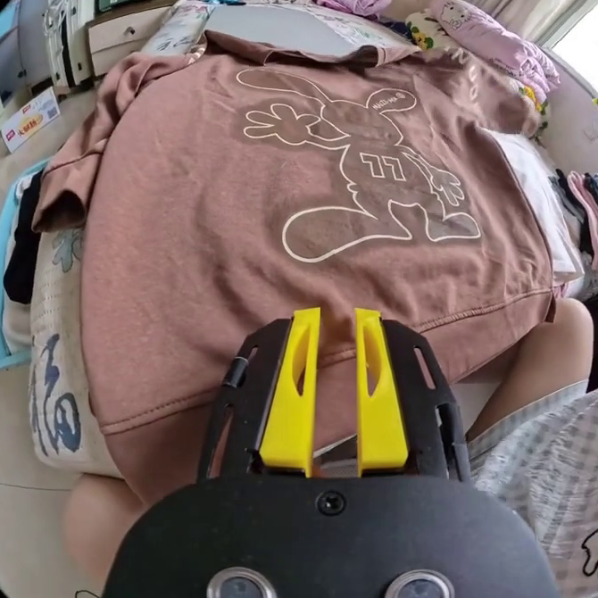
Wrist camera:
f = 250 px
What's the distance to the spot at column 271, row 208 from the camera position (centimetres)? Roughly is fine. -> Approximately 23 centimetres.
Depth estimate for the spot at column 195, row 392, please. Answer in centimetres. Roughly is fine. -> Approximately 16 centimetres.
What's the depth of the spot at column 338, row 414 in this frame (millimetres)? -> Approximately 181 millimetres.
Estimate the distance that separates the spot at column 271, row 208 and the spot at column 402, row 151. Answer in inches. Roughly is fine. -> Approximately 10 inches.
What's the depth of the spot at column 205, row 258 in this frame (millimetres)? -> Approximately 198 millimetres.
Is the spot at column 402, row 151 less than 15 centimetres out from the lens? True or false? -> False.
